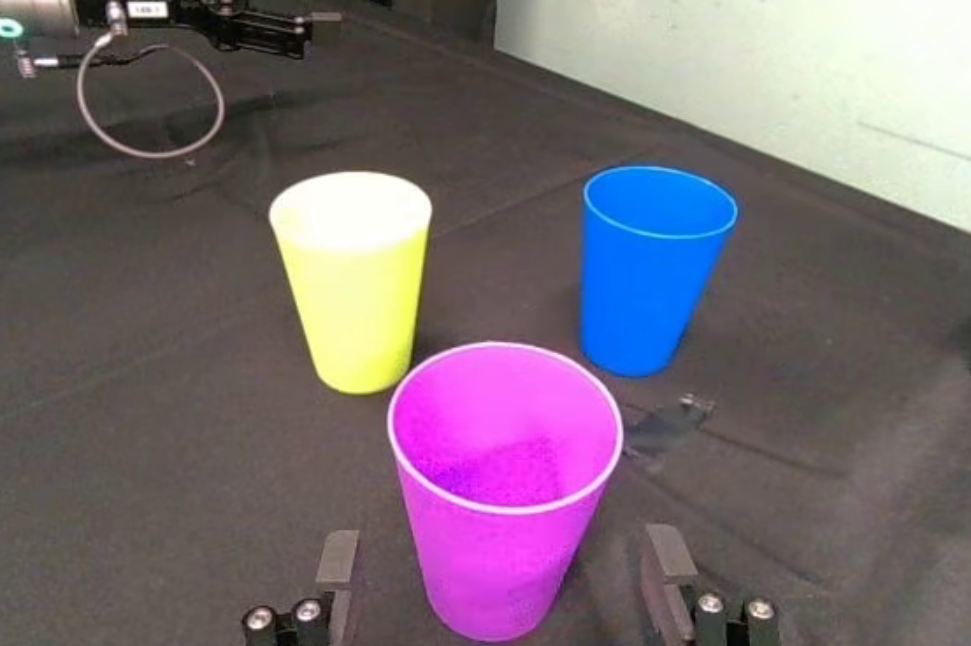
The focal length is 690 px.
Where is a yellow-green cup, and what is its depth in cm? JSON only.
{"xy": [352, 230], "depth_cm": 30.9}
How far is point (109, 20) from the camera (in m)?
0.387
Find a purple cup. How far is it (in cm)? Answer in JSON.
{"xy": [504, 429], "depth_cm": 23.4}
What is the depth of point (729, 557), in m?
0.250
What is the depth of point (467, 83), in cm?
63.2
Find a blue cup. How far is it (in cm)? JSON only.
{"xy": [629, 309], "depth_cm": 29.7}
